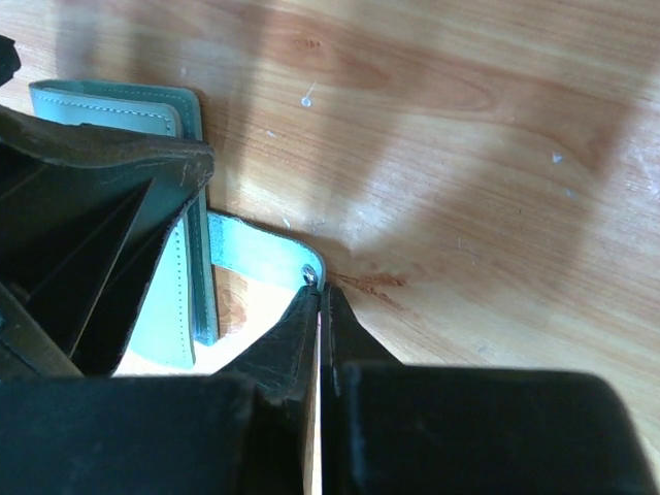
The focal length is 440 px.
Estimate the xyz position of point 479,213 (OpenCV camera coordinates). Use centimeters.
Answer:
(4.0, -0.9, 11.9)

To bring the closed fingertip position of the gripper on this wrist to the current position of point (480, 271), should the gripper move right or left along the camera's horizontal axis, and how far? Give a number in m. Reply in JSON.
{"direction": "right", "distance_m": 0.052}

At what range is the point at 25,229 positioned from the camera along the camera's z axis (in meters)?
0.079

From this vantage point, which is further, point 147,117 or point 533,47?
point 147,117

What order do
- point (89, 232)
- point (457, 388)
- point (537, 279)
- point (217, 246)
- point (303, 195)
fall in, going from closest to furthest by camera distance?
point (457, 388), point (89, 232), point (537, 279), point (303, 195), point (217, 246)

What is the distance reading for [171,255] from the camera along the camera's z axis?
160mm

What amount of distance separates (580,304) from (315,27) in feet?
0.336

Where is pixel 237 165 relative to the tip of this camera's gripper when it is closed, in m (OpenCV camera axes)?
(-0.022, -0.045, 0.001)

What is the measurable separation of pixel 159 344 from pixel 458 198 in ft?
0.435

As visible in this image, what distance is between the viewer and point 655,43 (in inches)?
3.55

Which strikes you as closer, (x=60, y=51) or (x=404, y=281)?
(x=404, y=281)

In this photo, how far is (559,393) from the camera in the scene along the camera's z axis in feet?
0.109

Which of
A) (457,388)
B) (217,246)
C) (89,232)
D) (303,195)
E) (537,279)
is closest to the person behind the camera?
(457,388)

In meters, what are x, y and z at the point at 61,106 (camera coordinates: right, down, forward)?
(-0.098, -0.052, 0.158)

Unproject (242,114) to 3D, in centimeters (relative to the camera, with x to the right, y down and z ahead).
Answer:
(-2.8, -4.3, 14.2)

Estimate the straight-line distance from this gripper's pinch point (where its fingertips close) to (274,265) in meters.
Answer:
0.016

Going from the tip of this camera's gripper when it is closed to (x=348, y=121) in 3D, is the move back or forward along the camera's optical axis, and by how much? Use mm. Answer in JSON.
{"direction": "back", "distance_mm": 23}

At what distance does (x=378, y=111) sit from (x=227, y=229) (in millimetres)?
70

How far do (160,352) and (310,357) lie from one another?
0.382ft

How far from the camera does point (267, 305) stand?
16.6 centimetres

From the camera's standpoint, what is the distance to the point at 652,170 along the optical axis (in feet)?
0.322

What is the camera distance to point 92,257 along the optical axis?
0.324 feet

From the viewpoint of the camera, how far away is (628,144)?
9.8 centimetres

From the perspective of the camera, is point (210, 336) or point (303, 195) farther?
point (210, 336)

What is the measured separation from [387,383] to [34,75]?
21.4 centimetres

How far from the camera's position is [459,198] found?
0.120 metres

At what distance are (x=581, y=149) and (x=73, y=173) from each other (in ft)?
0.360
